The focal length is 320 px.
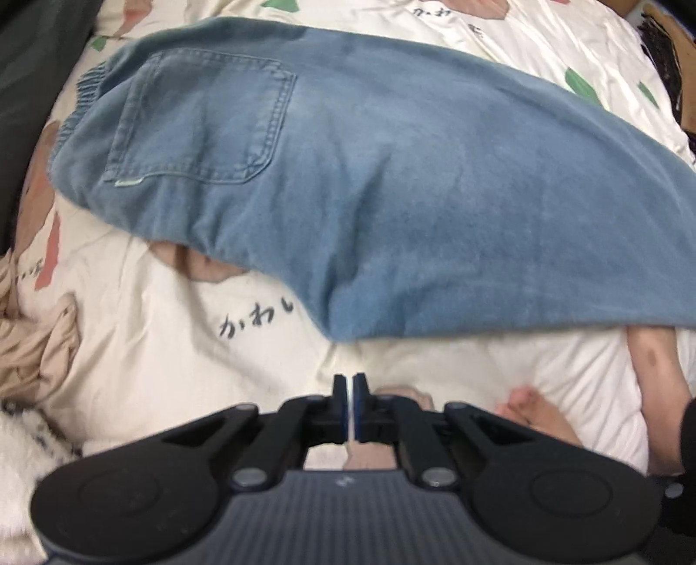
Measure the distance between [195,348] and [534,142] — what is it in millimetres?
363

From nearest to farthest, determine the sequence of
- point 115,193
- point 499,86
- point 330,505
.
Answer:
point 330,505 → point 115,193 → point 499,86

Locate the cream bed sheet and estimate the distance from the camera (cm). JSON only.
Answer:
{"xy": [152, 348], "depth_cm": 25.2}

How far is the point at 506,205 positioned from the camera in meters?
0.230

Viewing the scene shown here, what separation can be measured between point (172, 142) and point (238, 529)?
10.57 inches

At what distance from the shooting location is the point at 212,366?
25.1 cm

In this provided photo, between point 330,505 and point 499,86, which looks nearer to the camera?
point 330,505

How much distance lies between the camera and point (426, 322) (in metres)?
0.236

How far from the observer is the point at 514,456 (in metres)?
0.062

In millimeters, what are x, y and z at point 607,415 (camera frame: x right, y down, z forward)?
(280, 126, 239)

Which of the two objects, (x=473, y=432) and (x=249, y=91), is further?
(x=249, y=91)

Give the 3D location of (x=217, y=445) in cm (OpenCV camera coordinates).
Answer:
(-3.3, 3.8, 7.1)

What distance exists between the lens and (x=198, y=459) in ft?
0.203

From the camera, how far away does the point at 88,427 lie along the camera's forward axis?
251 mm

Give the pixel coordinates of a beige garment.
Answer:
(39, 348)

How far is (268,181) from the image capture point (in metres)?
0.230

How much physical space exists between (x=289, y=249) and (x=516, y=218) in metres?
0.185

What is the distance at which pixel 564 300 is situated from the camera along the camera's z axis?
0.234m

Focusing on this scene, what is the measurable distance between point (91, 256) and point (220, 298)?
0.175 meters
